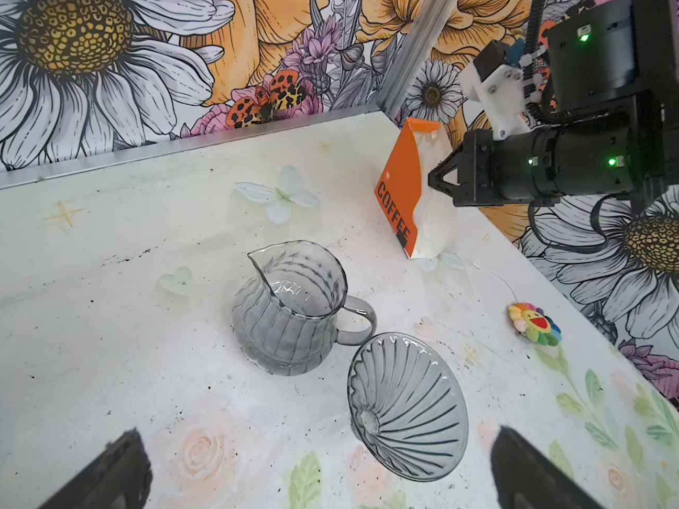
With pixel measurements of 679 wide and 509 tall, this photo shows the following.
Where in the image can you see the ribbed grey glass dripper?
(407, 406)

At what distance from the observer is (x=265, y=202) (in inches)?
18.61

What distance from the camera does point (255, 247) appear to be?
1.395ft

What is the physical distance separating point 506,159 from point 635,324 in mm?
483

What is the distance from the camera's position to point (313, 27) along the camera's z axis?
52.0 cm

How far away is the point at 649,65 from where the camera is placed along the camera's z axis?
0.242 m

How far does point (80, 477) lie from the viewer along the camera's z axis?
7.1 centimetres

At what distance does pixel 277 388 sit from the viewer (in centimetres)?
34.4

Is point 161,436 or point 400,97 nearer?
point 161,436

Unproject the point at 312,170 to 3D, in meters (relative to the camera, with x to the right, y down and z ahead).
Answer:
(-0.044, -0.122, 0.544)

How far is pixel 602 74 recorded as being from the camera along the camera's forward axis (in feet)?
0.825

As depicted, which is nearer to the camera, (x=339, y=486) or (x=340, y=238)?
(x=339, y=486)

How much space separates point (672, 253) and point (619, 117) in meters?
0.424

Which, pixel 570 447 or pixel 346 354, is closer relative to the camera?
pixel 346 354

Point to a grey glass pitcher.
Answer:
(288, 308)

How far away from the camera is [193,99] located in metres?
0.473

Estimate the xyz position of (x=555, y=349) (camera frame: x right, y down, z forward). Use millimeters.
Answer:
(306, 125, 523)

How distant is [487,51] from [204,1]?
1.019 ft

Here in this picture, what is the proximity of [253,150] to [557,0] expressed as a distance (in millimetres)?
501
